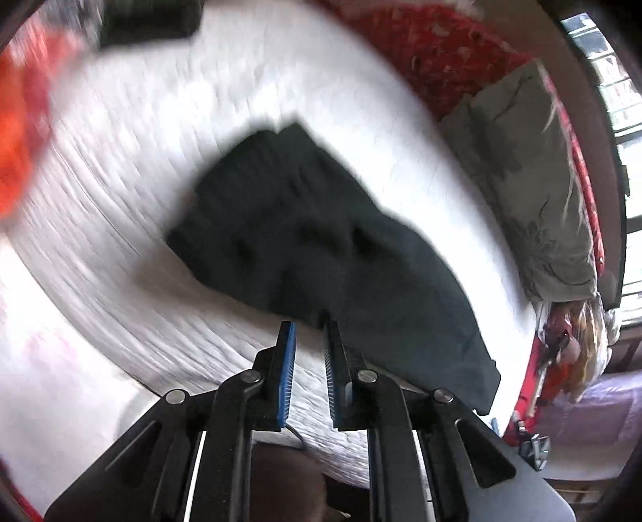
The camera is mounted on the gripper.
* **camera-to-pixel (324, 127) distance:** 8.5 inches
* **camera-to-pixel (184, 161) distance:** 5.7 inches
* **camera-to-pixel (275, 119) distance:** 7.4 inches
